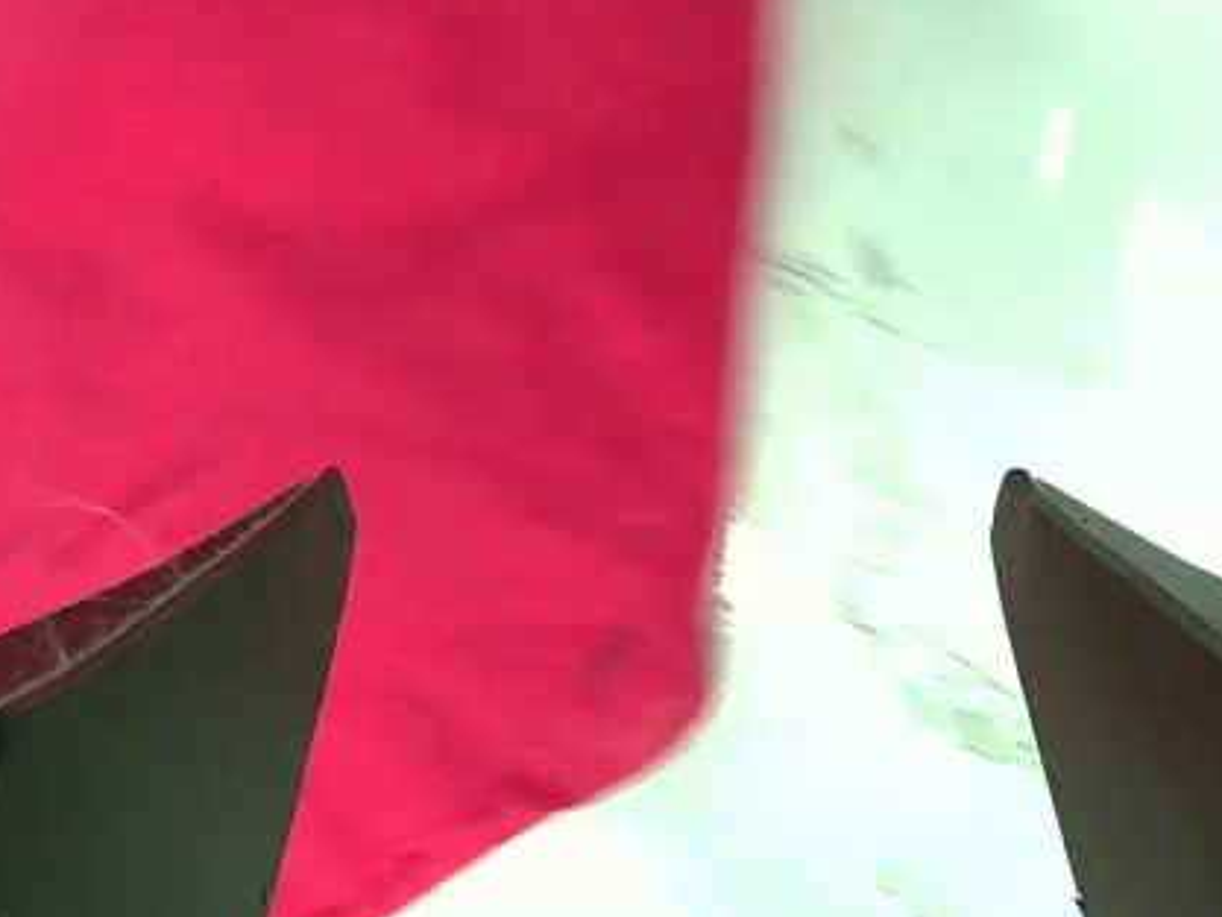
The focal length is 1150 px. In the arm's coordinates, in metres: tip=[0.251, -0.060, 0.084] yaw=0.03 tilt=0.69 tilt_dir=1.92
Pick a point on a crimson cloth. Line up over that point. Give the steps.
Crimson cloth: at (256, 19)
Where the gripper would land: (770, 370)
Gap right in the picture ≈ -0.102 m
Gap up in the picture ≈ 0.067 m
Picture right, in the arm's axes = (cos(yaw), sin(yaw)) = (cos(0.03), sin(0.03)) = (1.000, 0.030)
Picture up, in the arm's axes = (-sin(yaw), cos(yaw)) = (-0.030, 1.000)
Move = gap right · picture right + gap up · picture up = -0.102 · (1.000, 0.030) + 0.067 · (-0.030, 1.000) = (-0.104, 0.064) m
Target = tip + move = (0.251, -0.060) + (-0.104, 0.064) = (0.147, 0.004) m
Distance to move = √((-0.104)² + 0.064²) = 0.122 m
Lined up before moving (within 0.02 m)? 0.122 ≥ 0.02, so no
